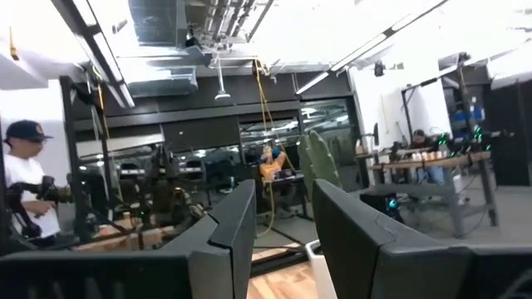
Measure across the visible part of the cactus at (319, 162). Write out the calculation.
Physical span ~ 6.1 cm
Endpoints: (301, 168), (332, 158)
Apparent span = sqrt((332 - 301)**2 + (168 - 158)**2) = 33 px
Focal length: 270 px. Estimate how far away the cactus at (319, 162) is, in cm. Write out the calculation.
Depth = focal length * physical span / apparent span = 270 * 6.1 / 33 = 49.9 cm
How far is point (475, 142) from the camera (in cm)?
292.5
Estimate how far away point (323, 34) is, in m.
3.92
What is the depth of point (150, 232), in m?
1.59
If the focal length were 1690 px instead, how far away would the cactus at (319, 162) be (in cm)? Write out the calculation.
Depth = focal length * physical span / apparent span = 1690 * 6.1 / 33 = 312.4 cm
